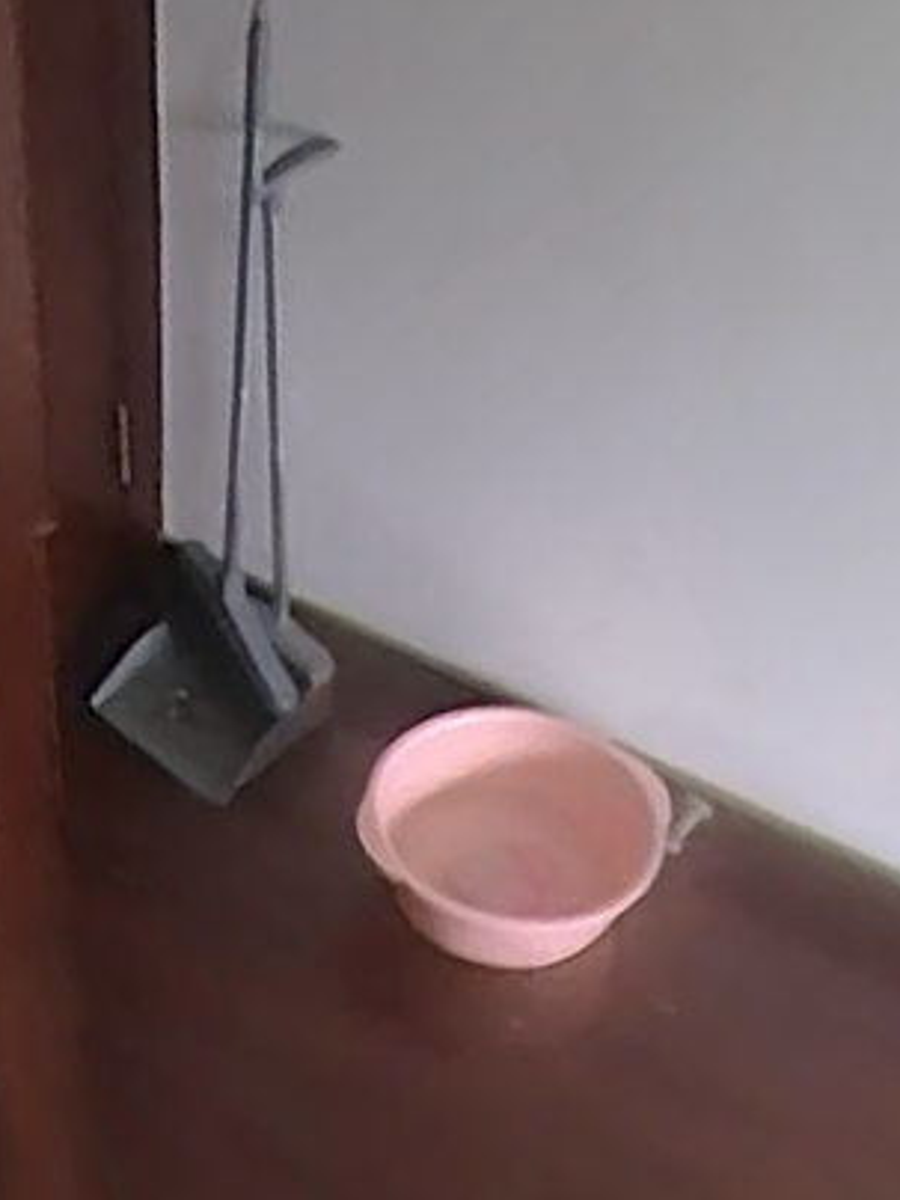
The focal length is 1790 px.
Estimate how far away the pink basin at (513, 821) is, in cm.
192.0
